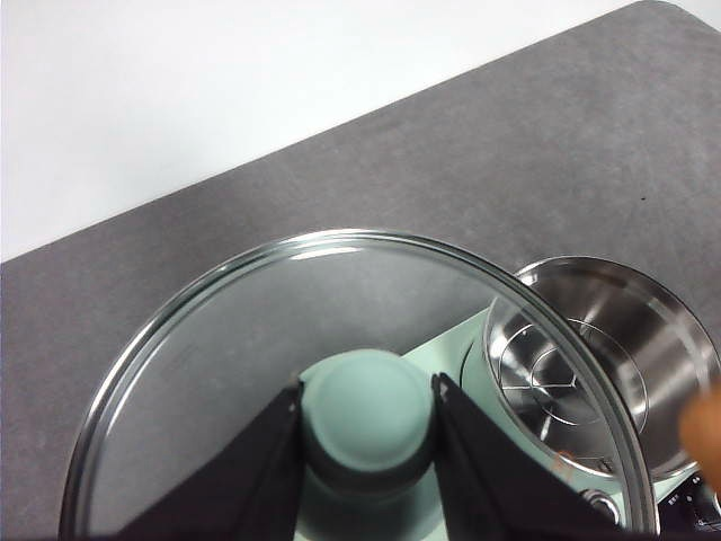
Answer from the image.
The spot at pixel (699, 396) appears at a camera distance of 33.8cm.
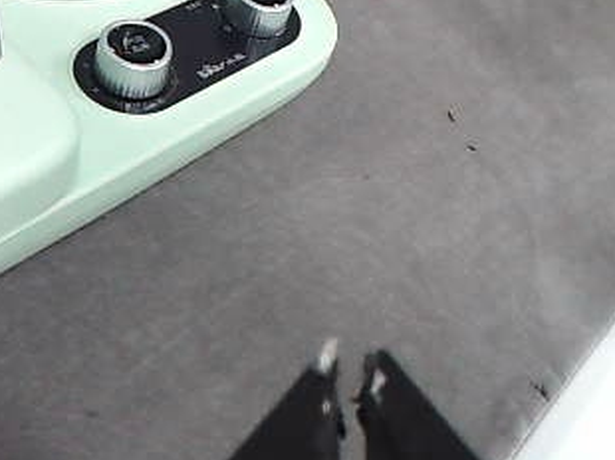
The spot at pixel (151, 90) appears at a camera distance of 40.9cm.
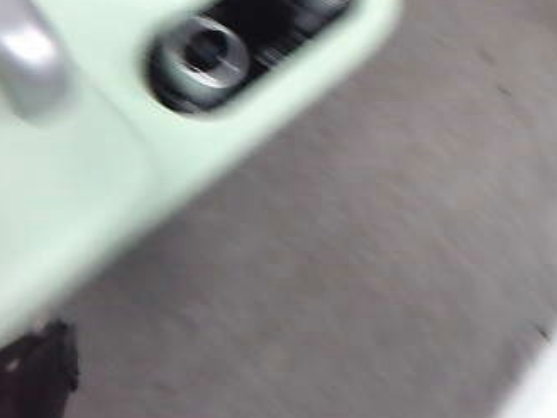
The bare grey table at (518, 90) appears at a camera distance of 49.2cm.
